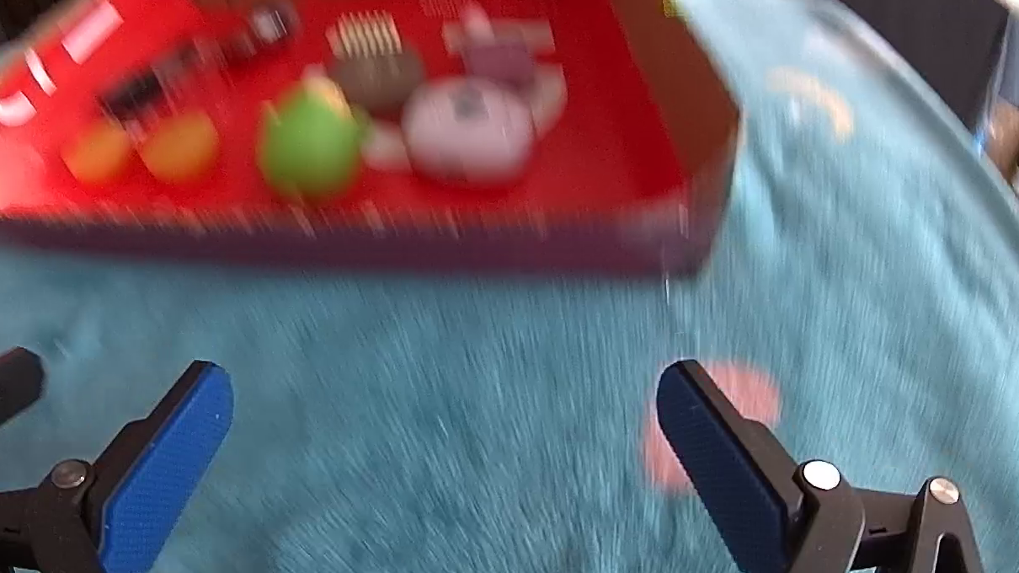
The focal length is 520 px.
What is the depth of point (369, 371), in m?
0.15
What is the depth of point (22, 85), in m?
0.23
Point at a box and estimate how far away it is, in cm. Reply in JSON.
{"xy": [357, 235], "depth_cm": 14.0}
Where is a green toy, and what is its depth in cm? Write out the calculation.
Position in the image: (311, 141)
Opposite edges: (269, 186), (350, 104)
Size in the image = √((350 − 269)² + (186 − 104)²) = 115 px
Physical size ≈ 4.4 cm
Depth = focal length × physical size / size in the image = 520 × 4.4 / 115 = 19.9 cm
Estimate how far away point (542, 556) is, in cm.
11.0
